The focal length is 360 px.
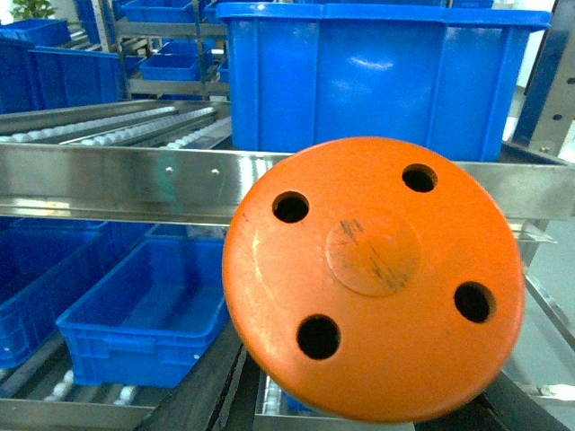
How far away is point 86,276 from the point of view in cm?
106.0

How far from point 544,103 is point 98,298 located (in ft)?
3.116

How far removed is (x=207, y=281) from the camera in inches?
44.07

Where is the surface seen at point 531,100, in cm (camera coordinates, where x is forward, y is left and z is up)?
(53.5, -35.3, 18.5)

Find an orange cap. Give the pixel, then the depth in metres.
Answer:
(374, 278), 0.074 metres

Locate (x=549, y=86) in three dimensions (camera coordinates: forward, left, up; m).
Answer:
(0.503, -0.357, 0.193)

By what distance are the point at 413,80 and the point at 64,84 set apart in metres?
1.003

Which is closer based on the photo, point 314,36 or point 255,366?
point 255,366

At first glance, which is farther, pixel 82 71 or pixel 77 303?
pixel 82 71

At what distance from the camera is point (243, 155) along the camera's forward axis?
1.338 feet

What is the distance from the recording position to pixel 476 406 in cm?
7.0

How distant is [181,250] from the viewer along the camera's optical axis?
1093mm

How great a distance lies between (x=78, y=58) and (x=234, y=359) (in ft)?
4.118

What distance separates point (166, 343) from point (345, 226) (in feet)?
2.416

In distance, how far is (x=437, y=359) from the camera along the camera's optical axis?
0.230ft

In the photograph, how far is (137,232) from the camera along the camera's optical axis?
1401 millimetres

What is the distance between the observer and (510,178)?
0.427 m

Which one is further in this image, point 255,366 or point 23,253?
point 23,253
